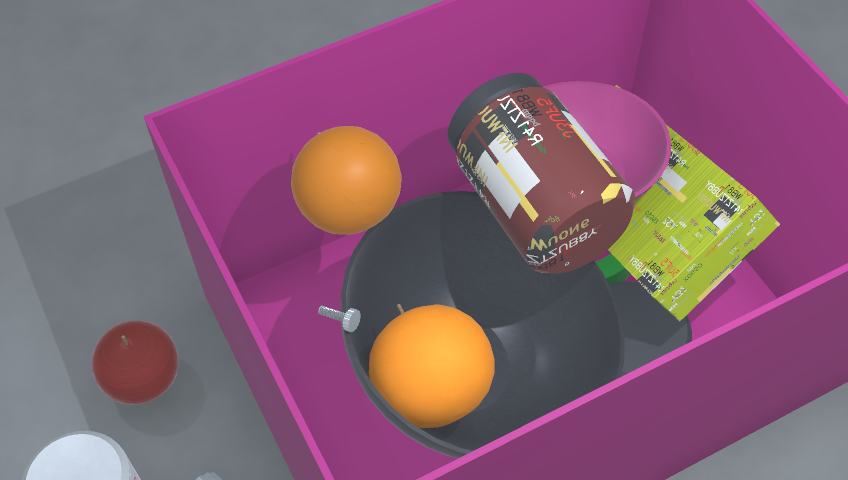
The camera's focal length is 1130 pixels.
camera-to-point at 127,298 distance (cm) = 89.5
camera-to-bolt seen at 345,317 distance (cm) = 69.6
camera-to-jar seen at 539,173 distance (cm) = 68.4
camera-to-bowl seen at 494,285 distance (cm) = 82.1
